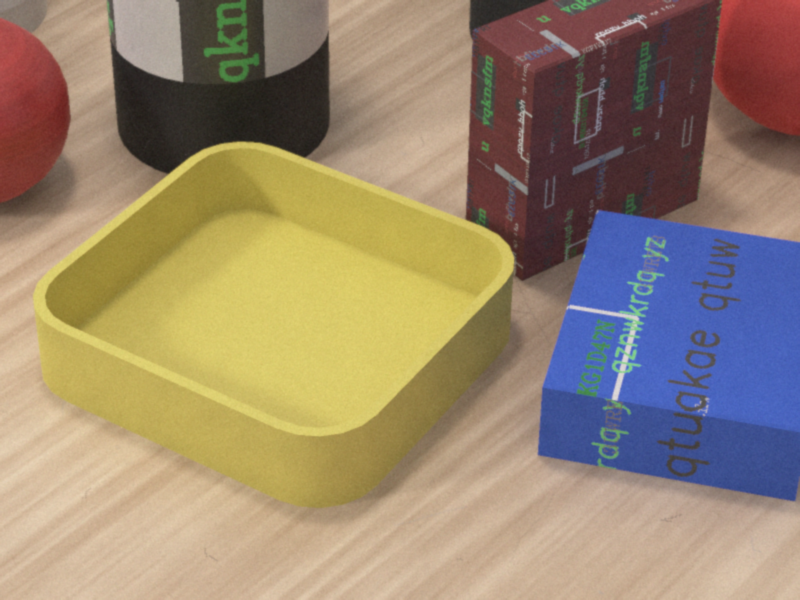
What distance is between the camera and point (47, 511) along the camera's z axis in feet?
2.049

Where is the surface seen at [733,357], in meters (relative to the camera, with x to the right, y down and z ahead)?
(0.098, 0.017, 0.638)

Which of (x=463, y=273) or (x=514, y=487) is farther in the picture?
(x=463, y=273)

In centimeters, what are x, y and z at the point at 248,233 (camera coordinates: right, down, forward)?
(-5.0, -2.2, 72.3)

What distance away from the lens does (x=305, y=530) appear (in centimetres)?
62.0

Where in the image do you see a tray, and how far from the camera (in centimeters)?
(276, 321), 68.8 centimeters

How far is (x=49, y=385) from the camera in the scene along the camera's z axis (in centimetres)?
66.5

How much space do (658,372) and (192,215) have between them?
0.176 metres

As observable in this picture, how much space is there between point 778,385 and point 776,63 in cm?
15.0

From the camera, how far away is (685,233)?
0.685 meters

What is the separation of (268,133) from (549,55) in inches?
4.78

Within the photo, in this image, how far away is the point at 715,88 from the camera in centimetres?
80.1

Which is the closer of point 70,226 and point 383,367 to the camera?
point 383,367

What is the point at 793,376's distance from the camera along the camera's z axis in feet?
2.072

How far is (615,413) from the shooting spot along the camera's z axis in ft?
2.056

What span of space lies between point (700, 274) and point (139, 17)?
0.204 m

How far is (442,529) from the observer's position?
2.037 feet

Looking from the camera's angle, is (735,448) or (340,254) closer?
(735,448)
